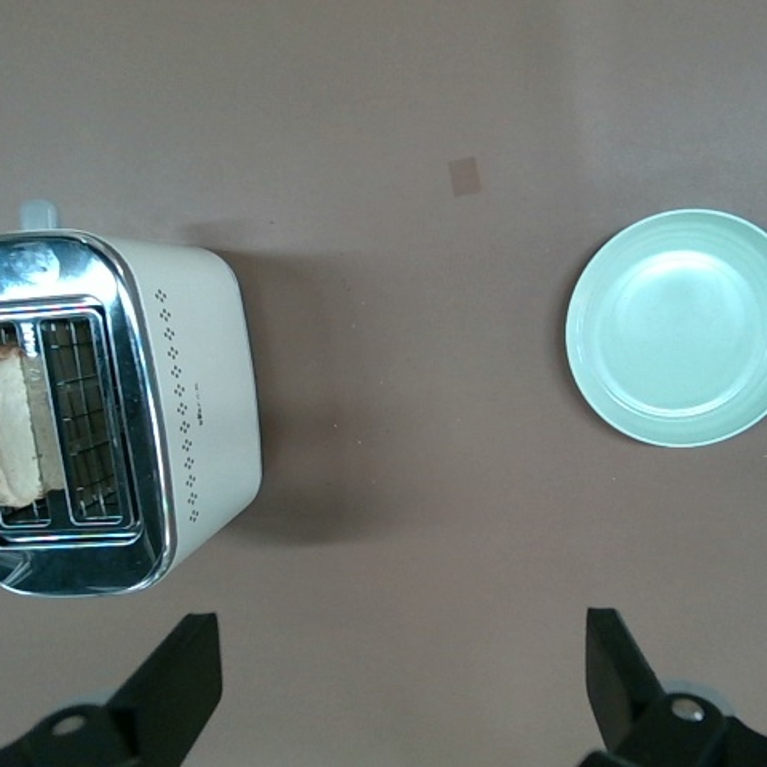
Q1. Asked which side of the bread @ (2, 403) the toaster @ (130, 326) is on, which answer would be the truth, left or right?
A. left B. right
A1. B

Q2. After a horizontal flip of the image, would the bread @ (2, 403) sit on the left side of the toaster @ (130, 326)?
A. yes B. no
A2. B

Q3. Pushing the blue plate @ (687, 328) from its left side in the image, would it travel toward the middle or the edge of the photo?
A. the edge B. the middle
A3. A

